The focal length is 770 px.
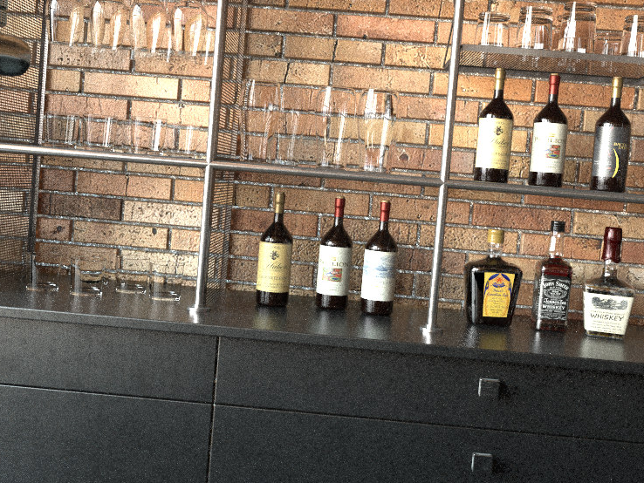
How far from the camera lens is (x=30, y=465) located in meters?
1.80

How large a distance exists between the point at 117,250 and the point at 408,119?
3.03ft

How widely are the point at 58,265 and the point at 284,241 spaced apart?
1.90 feet

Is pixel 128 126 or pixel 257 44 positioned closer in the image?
pixel 128 126

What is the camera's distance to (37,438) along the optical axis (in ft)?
5.89

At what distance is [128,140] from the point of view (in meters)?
2.05

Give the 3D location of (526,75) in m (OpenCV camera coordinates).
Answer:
(0.58, -0.47, 2.16)

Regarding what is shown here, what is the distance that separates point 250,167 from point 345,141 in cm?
26

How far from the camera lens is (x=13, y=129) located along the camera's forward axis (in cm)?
206

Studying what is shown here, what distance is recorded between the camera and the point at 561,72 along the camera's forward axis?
7.04 ft

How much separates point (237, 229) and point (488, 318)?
2.45 ft

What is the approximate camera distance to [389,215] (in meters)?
2.21

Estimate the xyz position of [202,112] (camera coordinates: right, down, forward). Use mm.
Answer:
(-342, -369, 2203)

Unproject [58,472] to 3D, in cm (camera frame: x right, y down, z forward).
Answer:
(-61, 53, 180)

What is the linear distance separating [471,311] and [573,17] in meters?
0.78

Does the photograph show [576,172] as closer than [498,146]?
No

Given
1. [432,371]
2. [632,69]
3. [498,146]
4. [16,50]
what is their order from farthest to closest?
[632,69], [498,146], [432,371], [16,50]

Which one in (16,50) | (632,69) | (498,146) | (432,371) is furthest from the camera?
(632,69)

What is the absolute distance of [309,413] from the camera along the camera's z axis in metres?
1.77

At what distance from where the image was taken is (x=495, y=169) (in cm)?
196

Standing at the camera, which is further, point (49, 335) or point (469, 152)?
point (469, 152)

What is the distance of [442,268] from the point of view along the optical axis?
2.22 meters

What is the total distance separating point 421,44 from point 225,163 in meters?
0.72
